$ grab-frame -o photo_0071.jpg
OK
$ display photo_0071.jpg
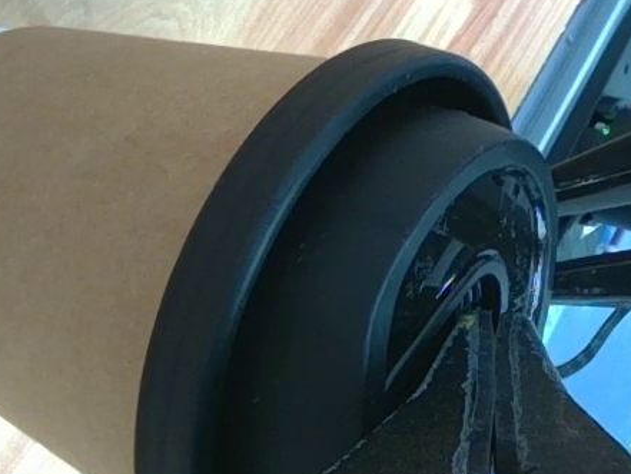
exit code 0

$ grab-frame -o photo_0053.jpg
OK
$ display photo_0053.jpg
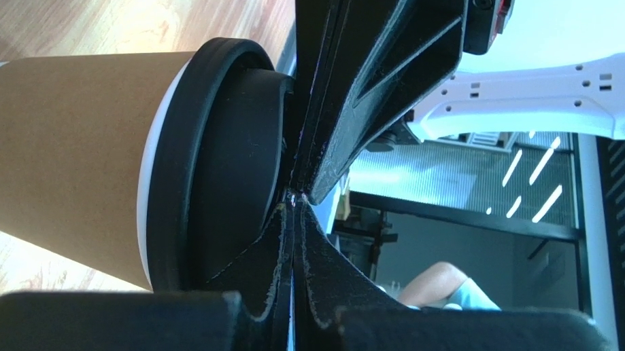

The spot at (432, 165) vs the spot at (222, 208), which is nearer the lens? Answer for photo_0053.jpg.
the spot at (222, 208)
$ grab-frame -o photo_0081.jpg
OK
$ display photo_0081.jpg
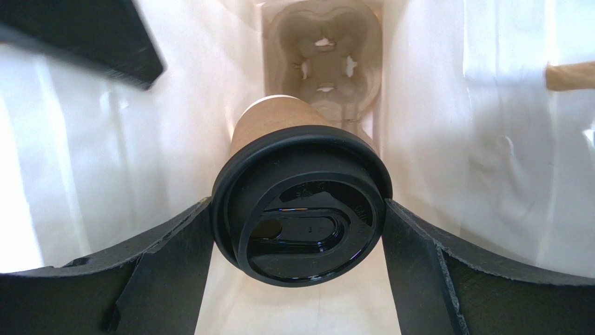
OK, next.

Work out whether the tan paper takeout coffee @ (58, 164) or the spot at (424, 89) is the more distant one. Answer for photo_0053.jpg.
the spot at (424, 89)
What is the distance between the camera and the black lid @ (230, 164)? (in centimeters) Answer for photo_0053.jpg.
roughly 11.3cm
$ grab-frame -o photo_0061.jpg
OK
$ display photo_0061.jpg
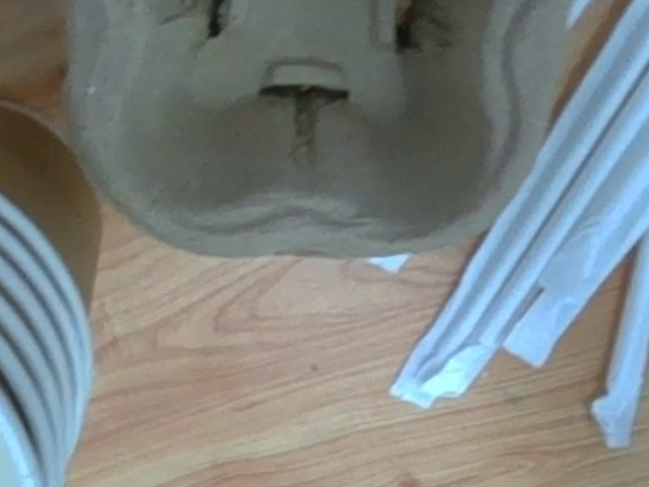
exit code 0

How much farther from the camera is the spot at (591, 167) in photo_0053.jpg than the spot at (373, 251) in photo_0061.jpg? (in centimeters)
404.4cm
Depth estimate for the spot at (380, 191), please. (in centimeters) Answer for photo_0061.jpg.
roughly 25.9cm
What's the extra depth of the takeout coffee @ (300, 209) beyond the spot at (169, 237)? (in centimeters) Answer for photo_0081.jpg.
roughly 3.0cm
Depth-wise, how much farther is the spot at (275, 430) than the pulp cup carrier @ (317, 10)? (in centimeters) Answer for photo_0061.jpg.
roughly 7.4cm
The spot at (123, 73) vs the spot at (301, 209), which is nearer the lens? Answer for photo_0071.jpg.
the spot at (301, 209)
